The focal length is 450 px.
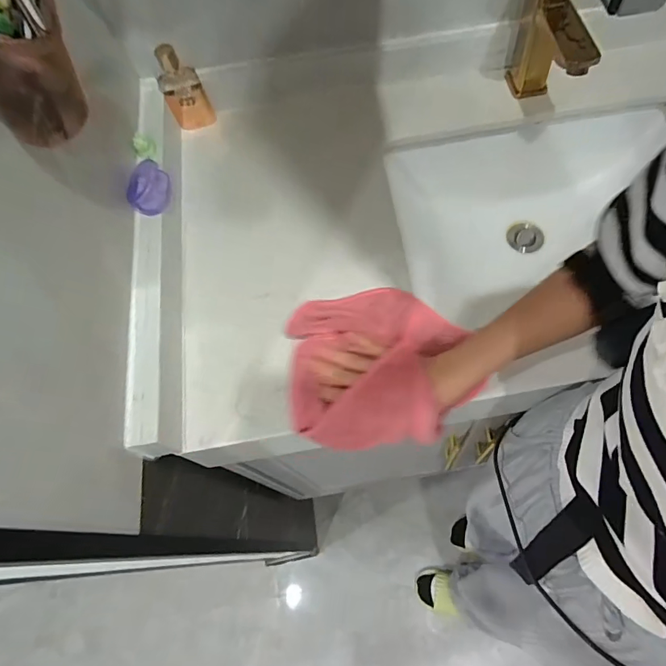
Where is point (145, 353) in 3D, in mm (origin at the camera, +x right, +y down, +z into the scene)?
(-186, 24, 479)

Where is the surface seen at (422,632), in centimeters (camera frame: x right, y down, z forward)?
(23.2, 76.9, 106.1)

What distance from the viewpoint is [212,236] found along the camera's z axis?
587 millimetres

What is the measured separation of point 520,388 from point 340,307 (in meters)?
0.218

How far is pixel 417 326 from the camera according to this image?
0.481 metres

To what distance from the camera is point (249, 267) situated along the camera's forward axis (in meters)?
0.567

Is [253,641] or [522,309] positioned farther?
[253,641]

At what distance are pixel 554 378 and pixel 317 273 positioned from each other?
0.970ft

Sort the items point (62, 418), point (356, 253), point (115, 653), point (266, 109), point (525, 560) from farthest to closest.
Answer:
point (115, 653) > point (266, 109) > point (356, 253) > point (525, 560) > point (62, 418)

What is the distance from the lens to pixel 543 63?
607mm

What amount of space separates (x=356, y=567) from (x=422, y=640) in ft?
0.789

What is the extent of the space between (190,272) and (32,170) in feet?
0.619

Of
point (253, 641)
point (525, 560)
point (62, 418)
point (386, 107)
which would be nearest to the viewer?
point (62, 418)

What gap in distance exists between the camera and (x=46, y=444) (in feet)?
1.194

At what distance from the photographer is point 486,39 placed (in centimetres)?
63.5

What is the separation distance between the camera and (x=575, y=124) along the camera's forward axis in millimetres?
634

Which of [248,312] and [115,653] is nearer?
[248,312]

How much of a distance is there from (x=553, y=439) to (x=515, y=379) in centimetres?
7.2

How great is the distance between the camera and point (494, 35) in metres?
0.632

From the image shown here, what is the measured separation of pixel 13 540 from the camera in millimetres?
295

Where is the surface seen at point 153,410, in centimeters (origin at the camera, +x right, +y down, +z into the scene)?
(-17.2, 7.9, 45.6)

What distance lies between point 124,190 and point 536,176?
58.5cm

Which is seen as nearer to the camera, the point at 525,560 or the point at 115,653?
the point at 525,560
